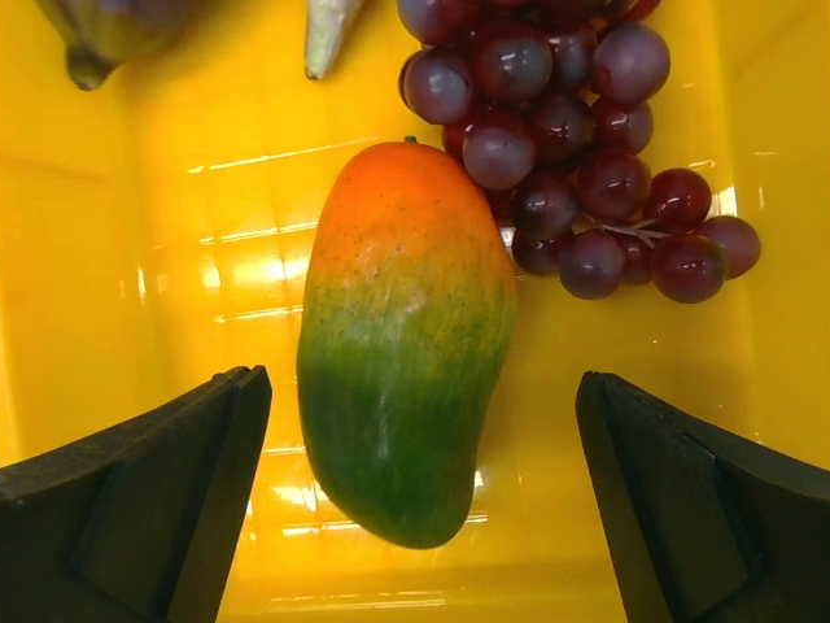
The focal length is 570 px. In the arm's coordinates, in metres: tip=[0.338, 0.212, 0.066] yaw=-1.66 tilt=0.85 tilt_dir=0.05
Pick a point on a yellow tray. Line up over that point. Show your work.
Yellow tray: pixel (18, 287)
Where the gripper would land: (421, 379)
Gap right in the picture: about -0.120 m
Gap up in the picture: about 0.024 m
Picture right, in the arm's axes = (cos(yaw), sin(yaw)) = (cos(-1.66), sin(-1.66)) = (-0.089, -0.996)
Picture up, in the arm's axes = (-sin(yaw), cos(yaw)) = (0.996, -0.089)
Move = gap right * picture right + gap up * picture up = -0.120 * (-0.089, -0.996) + 0.024 * (0.996, -0.089) = (0.035, 0.117) m
New position = tip + move = (0.338, 0.212) + (0.035, 0.117) = (0.373, 0.329) m
Distance to move = sqrt(0.035^2 + 0.117^2) = 0.122 m
Already lined up (within 0.02 m)? 0.122 >= 0.02, so no
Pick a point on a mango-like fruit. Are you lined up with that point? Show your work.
Mango-like fruit: pixel (406, 326)
Where the gripper would land: (421, 379)
Gap right in the picture: about -0.004 m
Gap up in the picture: about 0.014 m
Picture right, in the arm's axes = (cos(yaw), sin(yaw)) = (cos(-1.66), sin(-1.66)) = (-0.089, -0.996)
Picture up, in the arm's axes = (-sin(yaw), cos(yaw)) = (0.996, -0.089)
Move = gap right * picture right + gap up * picture up = -0.004 * (-0.089, -0.996) + 0.014 * (0.996, -0.089) = (0.014, 0.003) m
New position = tip + move = (0.338, 0.212) + (0.014, 0.003) = (0.352, 0.215) m
Distance to move = sqrt(0.014^2 + 0.003^2) = 0.014 m
Lined up (within 0.02 m)? 0.014 < 0.02, so yes
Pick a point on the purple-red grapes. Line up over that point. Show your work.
Purple-red grapes: pixel (575, 144)
Where the gripper would land: (421, 379)
Gap right in the picture: about 0.040 m
Gap up in the picture: about 0.064 m
Picture right, in the arm's axes = (cos(yaw), sin(yaw)) = (cos(-1.66), sin(-1.66)) = (-0.089, -0.996)
Picture up, in the arm's axes = (-sin(yaw), cos(yaw)) = (0.996, -0.089)
Move = gap right * picture right + gap up * picture up = 0.040 * (-0.089, -0.996) + 0.064 * (0.996, -0.089) = (0.060, -0.046) m
New position = tip + move = (0.338, 0.212) + (0.060, -0.046) = (0.398, 0.166) m
Distance to move = sqrt(0.060^2 + (-0.046)^2) = 0.076 m
Already lined up (within 0.02 m)? 0.076 >= 0.02, so no
